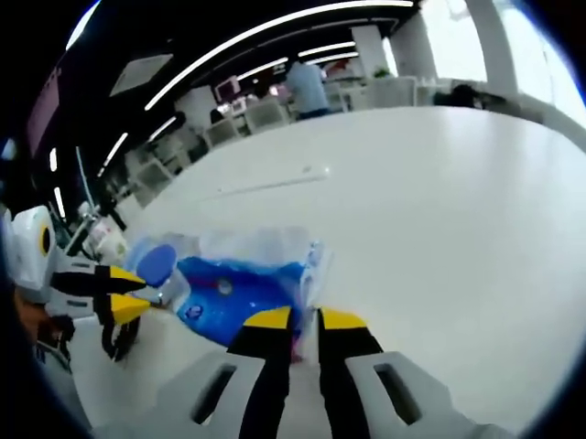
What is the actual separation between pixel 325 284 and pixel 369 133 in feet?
1.298

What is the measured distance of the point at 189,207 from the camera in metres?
0.392

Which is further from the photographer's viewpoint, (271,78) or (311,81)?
(271,78)

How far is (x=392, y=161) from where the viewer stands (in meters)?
0.277

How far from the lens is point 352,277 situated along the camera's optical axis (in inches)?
5.90

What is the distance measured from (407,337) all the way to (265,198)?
26.3 centimetres

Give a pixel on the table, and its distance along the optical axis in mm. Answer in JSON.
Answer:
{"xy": [439, 210], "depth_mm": 170}

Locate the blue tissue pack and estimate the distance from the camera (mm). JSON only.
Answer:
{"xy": [239, 291], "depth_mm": 151}

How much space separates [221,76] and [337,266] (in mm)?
5591

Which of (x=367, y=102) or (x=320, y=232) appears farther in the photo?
(x=367, y=102)

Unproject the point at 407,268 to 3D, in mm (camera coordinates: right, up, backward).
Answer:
(86, -37, -138)

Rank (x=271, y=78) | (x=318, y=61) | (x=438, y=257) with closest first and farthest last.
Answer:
(x=438, y=257), (x=271, y=78), (x=318, y=61)

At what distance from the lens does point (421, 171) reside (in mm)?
234

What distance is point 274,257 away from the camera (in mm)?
141

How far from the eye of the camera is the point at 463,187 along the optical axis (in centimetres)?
18.2

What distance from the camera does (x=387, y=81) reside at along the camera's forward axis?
1.080 metres

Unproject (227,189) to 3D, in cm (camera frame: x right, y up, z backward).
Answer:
(-15.6, 7.0, -38.5)

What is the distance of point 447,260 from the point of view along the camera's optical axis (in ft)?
0.419

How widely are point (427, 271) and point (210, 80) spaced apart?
18.708 feet
